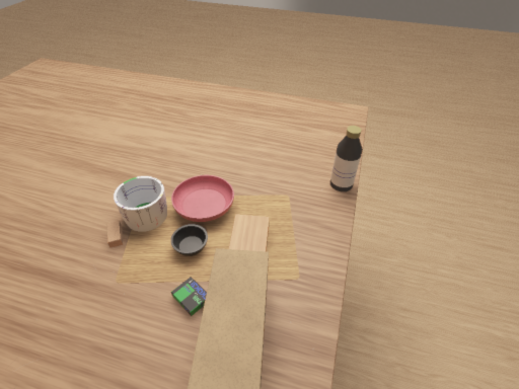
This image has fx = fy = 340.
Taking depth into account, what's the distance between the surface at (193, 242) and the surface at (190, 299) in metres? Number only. 0.135
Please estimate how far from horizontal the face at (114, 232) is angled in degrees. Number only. 1
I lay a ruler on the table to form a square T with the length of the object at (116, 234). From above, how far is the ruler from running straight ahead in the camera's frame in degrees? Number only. 71
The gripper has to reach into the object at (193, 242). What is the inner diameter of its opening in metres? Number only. 0.064
